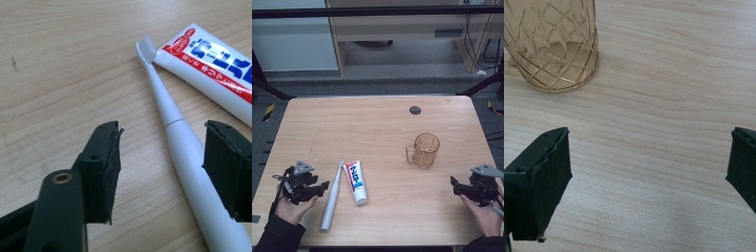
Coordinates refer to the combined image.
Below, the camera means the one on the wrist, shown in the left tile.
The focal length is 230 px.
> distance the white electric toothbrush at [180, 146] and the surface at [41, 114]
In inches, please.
around 4.3 in
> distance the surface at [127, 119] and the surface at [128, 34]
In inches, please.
around 3.5 in
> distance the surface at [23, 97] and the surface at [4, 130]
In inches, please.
around 1.2 in
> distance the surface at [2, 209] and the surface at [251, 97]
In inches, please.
around 7.3 in
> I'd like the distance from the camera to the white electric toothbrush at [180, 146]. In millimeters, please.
around 152 mm
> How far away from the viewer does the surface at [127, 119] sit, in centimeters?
around 18.1 cm
